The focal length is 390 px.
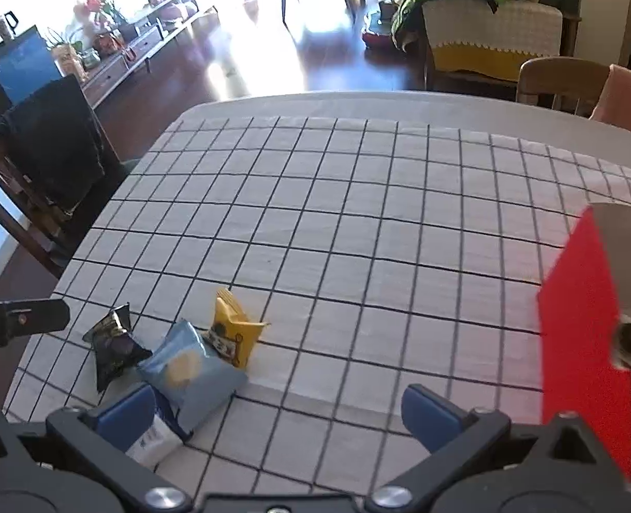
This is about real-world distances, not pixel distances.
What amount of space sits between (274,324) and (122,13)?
3.355 m

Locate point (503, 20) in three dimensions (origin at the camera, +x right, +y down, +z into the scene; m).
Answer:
(0.862, -1.075, 1.345)

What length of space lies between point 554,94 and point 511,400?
23.53 inches

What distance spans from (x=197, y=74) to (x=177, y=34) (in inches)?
43.67

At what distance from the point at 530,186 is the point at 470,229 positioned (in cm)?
10.5

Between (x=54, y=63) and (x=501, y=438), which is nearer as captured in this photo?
(x=501, y=438)

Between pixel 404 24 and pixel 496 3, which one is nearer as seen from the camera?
pixel 496 3

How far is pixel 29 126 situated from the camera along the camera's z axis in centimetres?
76.0

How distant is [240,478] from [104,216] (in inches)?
13.72

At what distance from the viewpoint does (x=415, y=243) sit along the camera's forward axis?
33.3cm

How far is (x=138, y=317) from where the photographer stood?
1.057 feet

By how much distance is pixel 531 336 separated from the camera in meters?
0.265

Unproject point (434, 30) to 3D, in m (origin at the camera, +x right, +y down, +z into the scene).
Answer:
(0.572, -1.069, 1.526)

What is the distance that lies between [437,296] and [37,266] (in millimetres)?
1859

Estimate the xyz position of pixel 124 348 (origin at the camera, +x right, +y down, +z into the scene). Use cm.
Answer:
(-15.0, 7.0, 27.0)

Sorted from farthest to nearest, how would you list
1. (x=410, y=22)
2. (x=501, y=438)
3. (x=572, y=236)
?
1. (x=410, y=22)
2. (x=572, y=236)
3. (x=501, y=438)

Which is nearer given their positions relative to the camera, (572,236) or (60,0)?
(572,236)

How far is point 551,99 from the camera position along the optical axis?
23.52 inches

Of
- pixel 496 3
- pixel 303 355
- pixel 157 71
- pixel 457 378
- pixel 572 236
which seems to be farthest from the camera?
pixel 157 71

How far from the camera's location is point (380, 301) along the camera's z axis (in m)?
0.302

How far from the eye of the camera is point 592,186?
1.164 feet

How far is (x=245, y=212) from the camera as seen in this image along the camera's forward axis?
1.262 ft

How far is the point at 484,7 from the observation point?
1.321m
